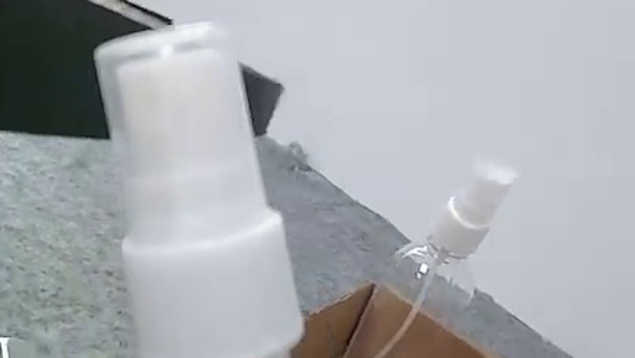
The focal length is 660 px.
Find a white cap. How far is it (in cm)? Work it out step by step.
Location: (462, 226)
Edges: (448, 251), (495, 165)
Apparent span = √((495 − 448)² + (251 − 165)²) = 98 px
Real span ≈ 4.3 cm
Depth = focal length × real span / apparent span = 660 × 4.3 / 98 = 29.0 cm
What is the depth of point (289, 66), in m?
0.617
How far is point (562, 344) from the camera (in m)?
0.488
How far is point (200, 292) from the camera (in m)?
0.083
